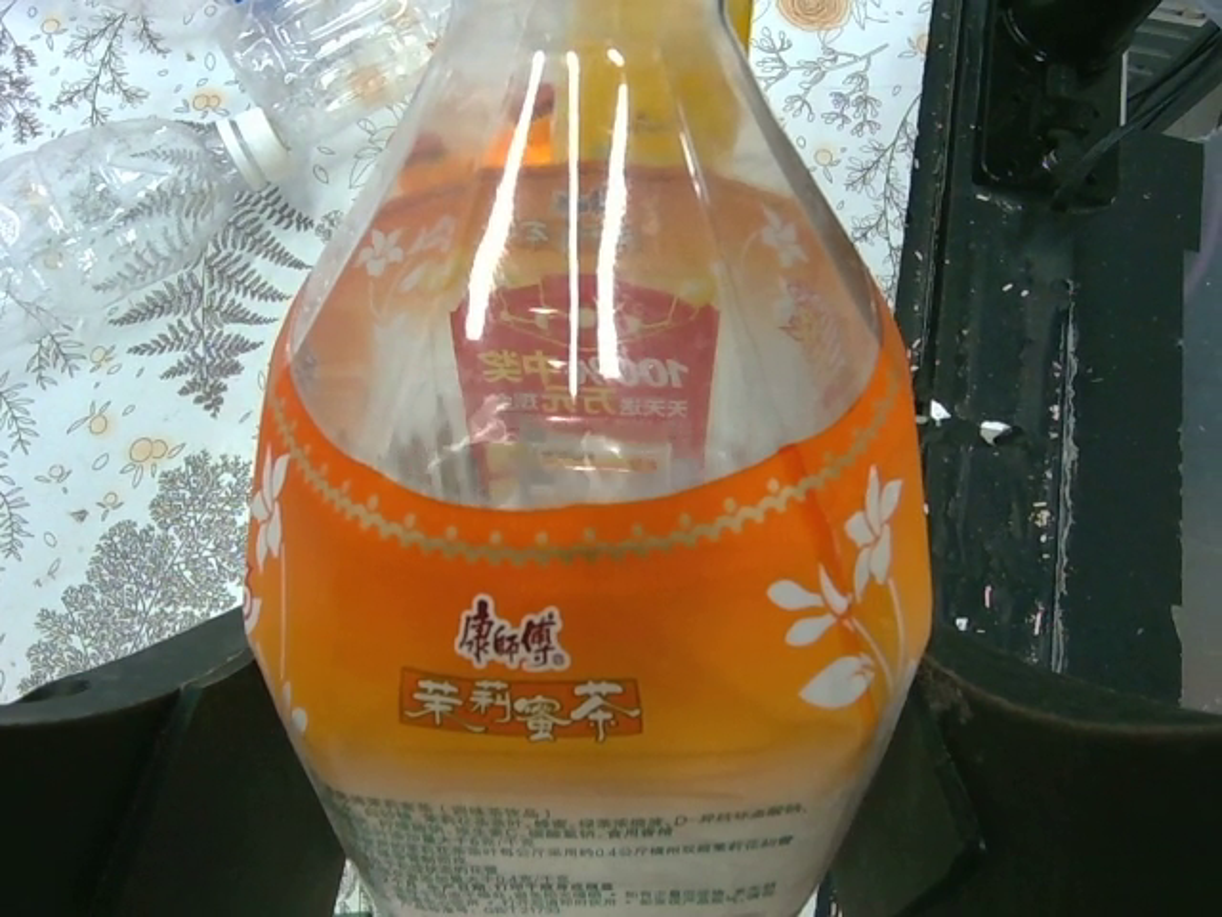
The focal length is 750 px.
The gripper's maximum opening is 4 cm. Is the white cap at x=249, y=134 too wide to go between the fingers?
A. Yes B. No
-> B
The orange bottle at x=587, y=600 stays put; if you carried the white cap at x=249, y=134 there, would you move it right or left across the image?
A. left B. right
-> B
Tell me whether the white cap at x=249, y=134 needs to go down or up in the image to reach the orange bottle at x=587, y=600.
A. down B. up
-> A
Is the orange bottle at x=587, y=600 supposed to come closer to the camera or go farther from the camera to get to the white cap at x=249, y=134?
A. farther B. closer
-> A
